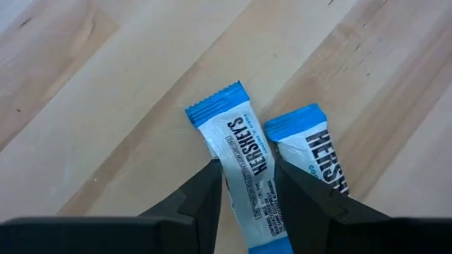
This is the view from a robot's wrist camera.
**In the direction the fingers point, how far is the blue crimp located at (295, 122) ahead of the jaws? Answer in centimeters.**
1.8 centimeters

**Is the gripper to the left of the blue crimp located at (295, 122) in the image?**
Yep

